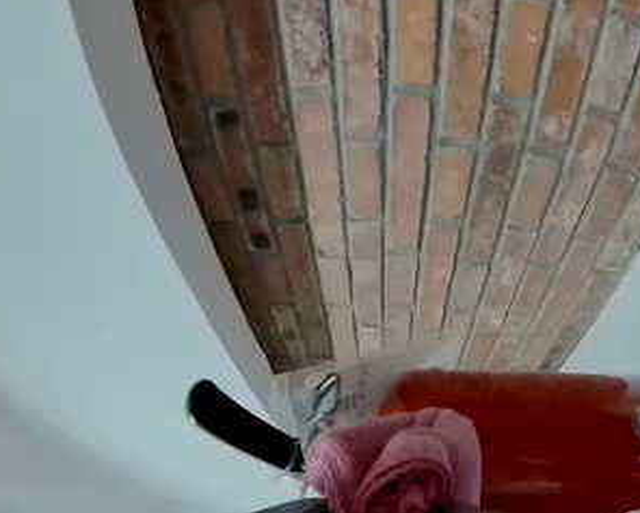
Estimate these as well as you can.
- Which is the more faraway one, pixel (491, 343) or pixel (143, 427)?
- The farther one is pixel (143, 427).
- Depth of pixel (241, 226) from the viewer?
- Roughly 55.0cm from the viewpoint.
- depth check: pixel (545, 319) beyond pixel (537, 104)? True or false?
- True.
- How far does pixel (517, 169) lie from the point of view of this shot?
- About 39.3cm.
- What depth does the camera see pixel (610, 165) at?
- I'd say 34.4cm.
- What's the 3D distance pixel (545, 319) to pixel (241, 226)?
- Around 58.3cm.
